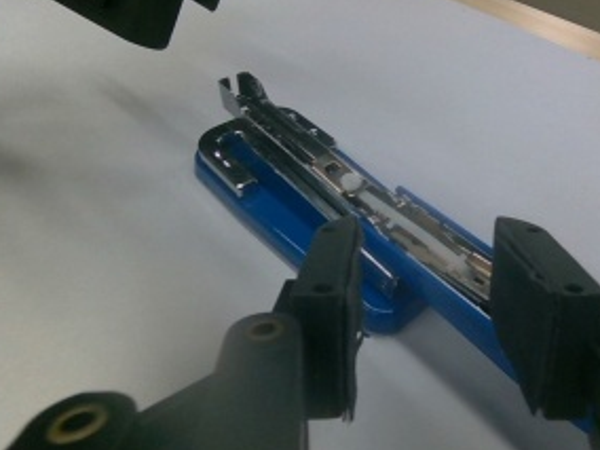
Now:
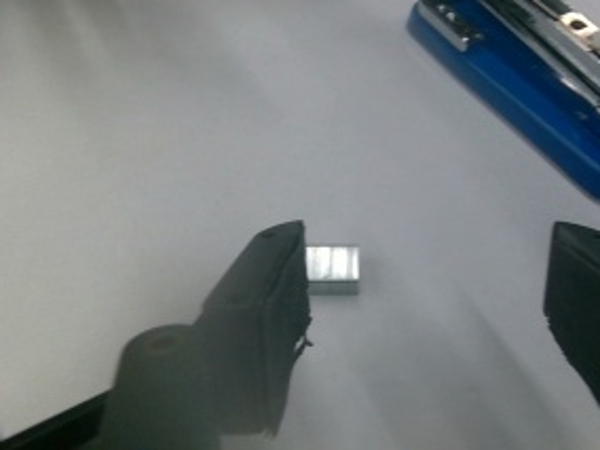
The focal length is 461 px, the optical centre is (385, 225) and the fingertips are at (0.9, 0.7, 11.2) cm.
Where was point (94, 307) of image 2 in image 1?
out of view
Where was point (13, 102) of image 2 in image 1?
out of view
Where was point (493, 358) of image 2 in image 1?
out of view
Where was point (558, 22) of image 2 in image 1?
[314, 166]
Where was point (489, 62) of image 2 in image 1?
[264, 203]
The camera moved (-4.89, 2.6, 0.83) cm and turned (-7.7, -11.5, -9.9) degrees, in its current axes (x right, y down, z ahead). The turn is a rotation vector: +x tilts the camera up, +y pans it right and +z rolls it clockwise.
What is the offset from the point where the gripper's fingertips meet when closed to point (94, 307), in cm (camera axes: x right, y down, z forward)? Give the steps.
Match in image 1: out of view, so can't triangulate
Depth by eye: about 13.3 cm
Right of the camera = (x - centre x) * depth / focal length = (94 - 385) * 13.3 / 461 = -8.4 cm
Down from the camera = (y - centre y) * depth / focal length = (307 - 225) * 13.3 / 461 = 2.4 cm
Offset = (right, down, depth) - fingertips = (-8.4, 2.4, 13.3) - (0.9, 0.7, 11.2) = (-9.3, 1.7, 2.1) cm
Between the fingers? no
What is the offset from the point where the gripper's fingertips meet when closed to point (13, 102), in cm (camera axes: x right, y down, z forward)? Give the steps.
Match in image 1: out of view, so can't triangulate
Depth by eye: about 18.7 cm
Right of the camera: about -15.3 cm
Down from the camera: about -5.0 cm
Offset = (right, down, depth) - fingertips = (-15.3, -5.0, 18.7) - (0.9, 0.7, 11.2) = (-16.2, -5.7, 7.5) cm
Between the fingers? no
